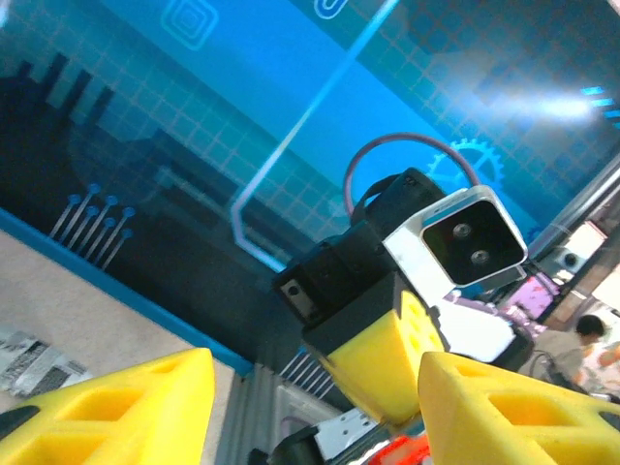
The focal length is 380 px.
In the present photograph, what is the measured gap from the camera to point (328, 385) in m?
0.838

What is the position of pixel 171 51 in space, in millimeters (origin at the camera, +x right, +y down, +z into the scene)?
(-230, -300, 624)

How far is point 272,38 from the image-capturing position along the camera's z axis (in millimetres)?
622

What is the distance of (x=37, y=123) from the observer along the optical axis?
65.1 cm

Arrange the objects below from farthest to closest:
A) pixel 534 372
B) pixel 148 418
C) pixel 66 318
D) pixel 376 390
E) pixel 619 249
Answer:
1. pixel 534 372
2. pixel 619 249
3. pixel 66 318
4. pixel 376 390
5. pixel 148 418

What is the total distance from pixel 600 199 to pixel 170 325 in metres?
0.853

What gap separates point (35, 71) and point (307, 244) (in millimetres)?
553

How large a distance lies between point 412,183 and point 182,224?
54.0 centimetres

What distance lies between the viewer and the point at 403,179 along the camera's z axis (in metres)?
0.283

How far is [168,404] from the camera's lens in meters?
0.068

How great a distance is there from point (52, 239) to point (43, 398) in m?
0.782

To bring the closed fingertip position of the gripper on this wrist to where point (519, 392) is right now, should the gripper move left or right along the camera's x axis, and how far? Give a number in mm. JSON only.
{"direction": "right", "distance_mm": 38}

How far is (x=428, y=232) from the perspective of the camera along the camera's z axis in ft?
0.651

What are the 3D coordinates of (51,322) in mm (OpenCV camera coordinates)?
(-384, 134, 556)

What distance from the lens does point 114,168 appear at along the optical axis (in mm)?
679

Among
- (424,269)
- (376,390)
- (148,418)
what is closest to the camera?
(148,418)

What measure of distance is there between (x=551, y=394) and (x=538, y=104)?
0.753 m

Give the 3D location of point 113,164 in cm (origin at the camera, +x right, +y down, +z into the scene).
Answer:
(-35.4, -12.2, 67.7)

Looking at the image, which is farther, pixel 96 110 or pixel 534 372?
pixel 534 372

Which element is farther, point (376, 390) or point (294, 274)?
point (294, 274)

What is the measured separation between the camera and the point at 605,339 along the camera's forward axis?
3.212 m

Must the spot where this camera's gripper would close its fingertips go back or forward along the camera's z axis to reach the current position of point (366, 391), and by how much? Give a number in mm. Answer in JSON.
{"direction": "forward", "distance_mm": 52}

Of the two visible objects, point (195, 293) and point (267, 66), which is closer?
point (267, 66)

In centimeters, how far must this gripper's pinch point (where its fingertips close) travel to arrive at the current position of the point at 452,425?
3.4

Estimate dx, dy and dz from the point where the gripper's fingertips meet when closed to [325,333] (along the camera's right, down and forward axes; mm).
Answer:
(6, 14, 85)

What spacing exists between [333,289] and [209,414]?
0.124 metres

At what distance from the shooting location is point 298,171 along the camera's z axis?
2.276ft
